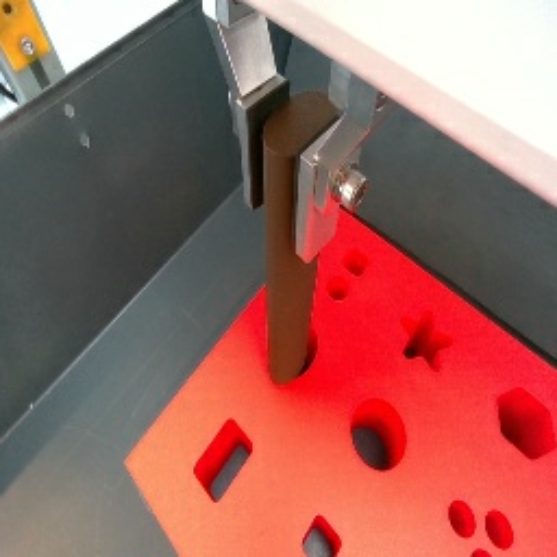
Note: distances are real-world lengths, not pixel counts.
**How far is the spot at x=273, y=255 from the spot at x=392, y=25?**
90 mm

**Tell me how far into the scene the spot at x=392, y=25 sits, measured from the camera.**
69 mm

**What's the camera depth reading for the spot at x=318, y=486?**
204 mm

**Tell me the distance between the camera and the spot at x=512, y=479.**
201 mm

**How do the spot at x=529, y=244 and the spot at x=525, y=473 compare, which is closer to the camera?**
the spot at x=525, y=473

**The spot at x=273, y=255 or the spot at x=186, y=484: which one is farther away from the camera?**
the spot at x=186, y=484

